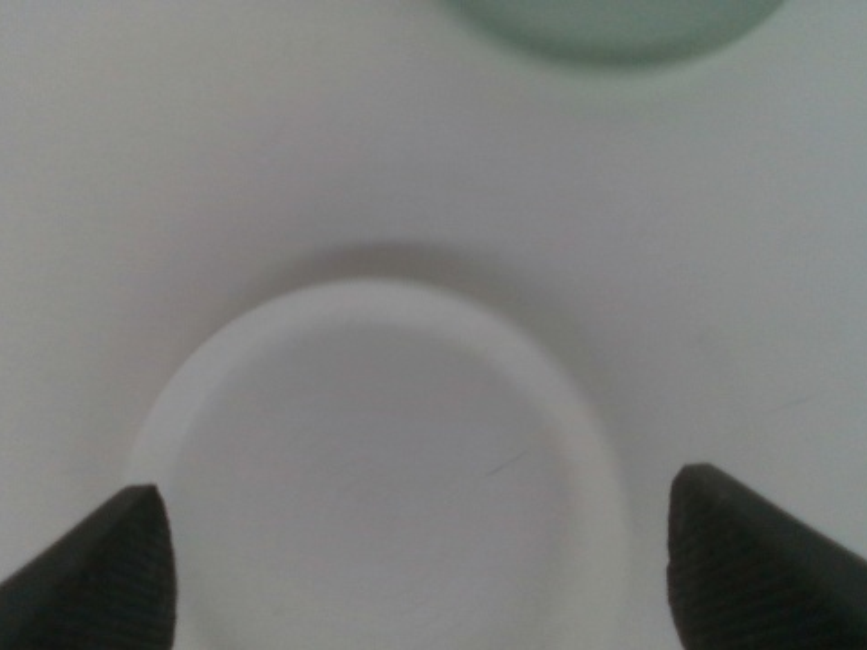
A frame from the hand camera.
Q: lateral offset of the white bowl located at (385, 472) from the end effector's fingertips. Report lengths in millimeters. About 10 mm left.
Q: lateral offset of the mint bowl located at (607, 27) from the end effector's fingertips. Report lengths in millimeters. About 83 mm right.
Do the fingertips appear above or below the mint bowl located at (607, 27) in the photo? The fingertips appear below the mint bowl located at (607, 27) in the photo.
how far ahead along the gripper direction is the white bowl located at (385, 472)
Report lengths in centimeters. Approximately 17.5 cm.
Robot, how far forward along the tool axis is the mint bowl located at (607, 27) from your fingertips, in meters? It's 0.265 m.
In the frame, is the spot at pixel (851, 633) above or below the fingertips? In the frame, the spot at pixel (851, 633) is below the fingertips.
